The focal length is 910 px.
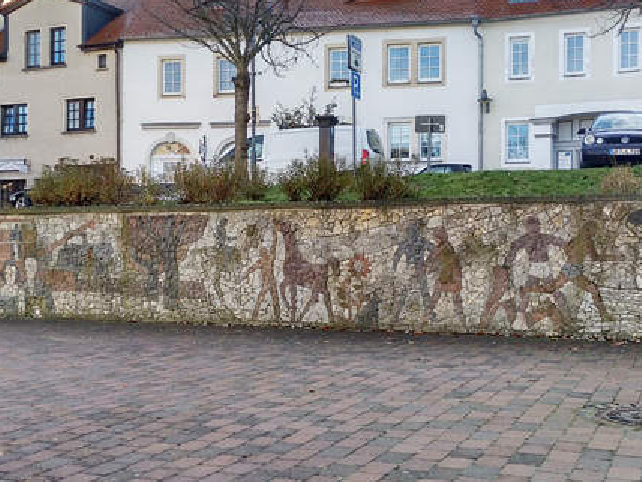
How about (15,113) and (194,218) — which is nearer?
(194,218)

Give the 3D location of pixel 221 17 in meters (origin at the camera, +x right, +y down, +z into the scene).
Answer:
(-2.46, -5.51, 22.53)

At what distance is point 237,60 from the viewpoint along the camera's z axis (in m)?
21.9

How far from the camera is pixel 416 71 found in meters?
35.6

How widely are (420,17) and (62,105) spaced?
1564 centimetres

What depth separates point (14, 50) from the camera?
131ft

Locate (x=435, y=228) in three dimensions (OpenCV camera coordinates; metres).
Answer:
(1.39, -0.15, 11.17)

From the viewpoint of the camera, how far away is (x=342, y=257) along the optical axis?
11706 mm

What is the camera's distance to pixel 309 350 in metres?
9.77

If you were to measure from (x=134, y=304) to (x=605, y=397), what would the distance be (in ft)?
26.1

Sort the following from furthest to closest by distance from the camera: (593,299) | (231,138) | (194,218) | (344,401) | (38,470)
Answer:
(231,138) > (194,218) > (593,299) > (344,401) > (38,470)

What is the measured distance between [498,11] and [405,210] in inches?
1015

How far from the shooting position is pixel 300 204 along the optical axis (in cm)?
1200

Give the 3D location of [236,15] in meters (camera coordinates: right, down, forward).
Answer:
(-2.01, -5.33, 21.67)

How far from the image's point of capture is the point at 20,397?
23.4 feet

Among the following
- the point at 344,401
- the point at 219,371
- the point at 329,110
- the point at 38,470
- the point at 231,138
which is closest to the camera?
the point at 38,470

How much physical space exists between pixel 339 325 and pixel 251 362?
9.59 feet

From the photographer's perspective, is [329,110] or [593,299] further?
[329,110]

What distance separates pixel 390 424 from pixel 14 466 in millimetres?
2303

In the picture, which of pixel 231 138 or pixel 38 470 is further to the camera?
pixel 231 138

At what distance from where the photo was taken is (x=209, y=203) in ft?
42.4

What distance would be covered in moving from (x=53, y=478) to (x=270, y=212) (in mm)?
7694

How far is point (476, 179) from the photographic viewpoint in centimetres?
1586
